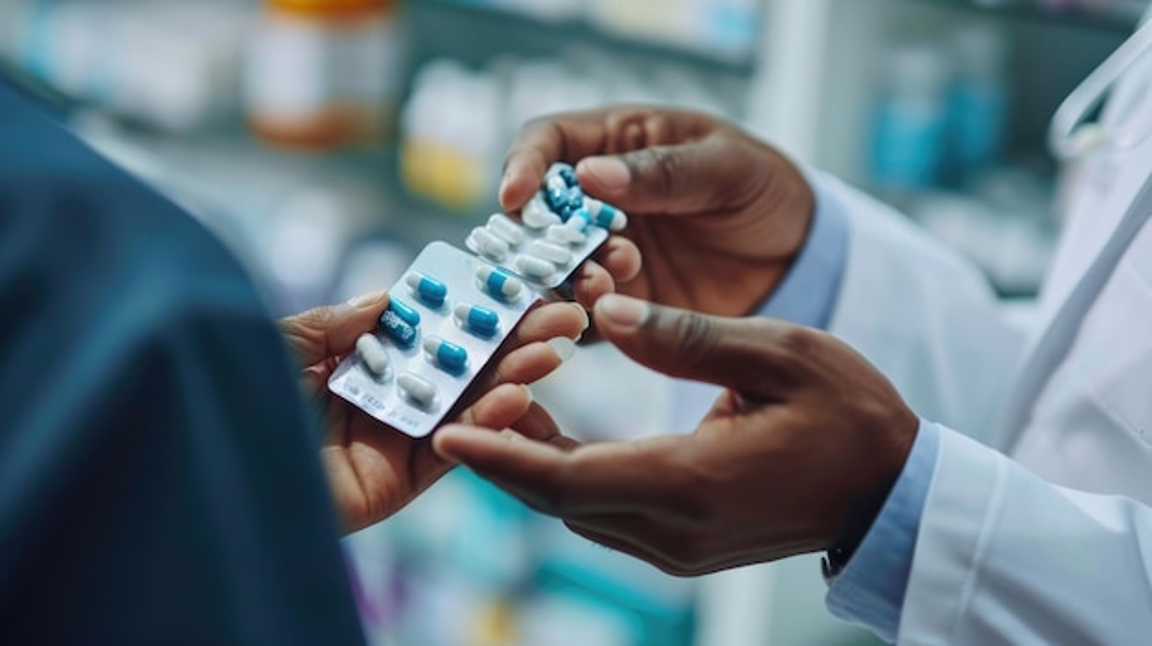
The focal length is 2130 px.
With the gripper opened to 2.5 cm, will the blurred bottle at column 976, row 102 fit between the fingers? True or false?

false

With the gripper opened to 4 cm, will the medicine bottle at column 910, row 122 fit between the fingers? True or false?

false

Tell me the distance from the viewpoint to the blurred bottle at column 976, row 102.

Maybe 195 cm.

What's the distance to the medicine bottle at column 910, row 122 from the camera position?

I'd estimate 191 cm.

